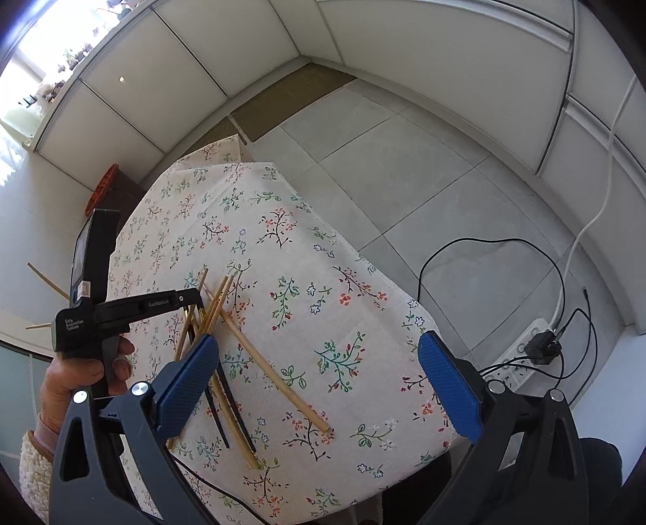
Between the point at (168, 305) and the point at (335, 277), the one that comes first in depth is the point at (168, 305).
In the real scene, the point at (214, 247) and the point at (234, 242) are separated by 1.4 inches, point to point.
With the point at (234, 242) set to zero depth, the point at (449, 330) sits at 4.2 inches.
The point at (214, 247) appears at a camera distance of 12.2 inches.
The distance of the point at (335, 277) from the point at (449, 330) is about 11.9 inches.
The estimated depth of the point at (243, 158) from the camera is 20.8 inches.
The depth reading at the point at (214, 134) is 38.2 inches.
